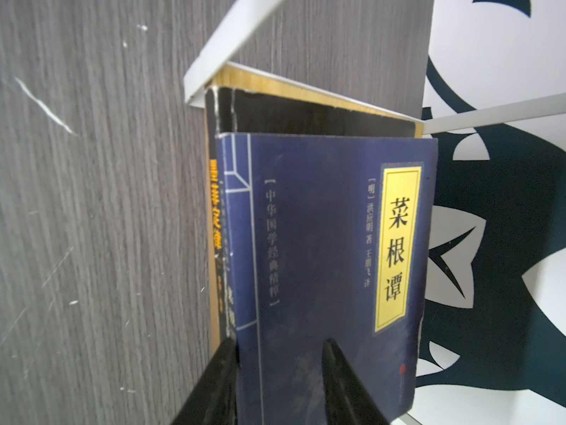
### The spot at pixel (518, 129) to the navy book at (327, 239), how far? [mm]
286 millimeters.

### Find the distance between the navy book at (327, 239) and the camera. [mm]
110 millimeters.

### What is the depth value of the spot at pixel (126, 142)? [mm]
121 millimeters.

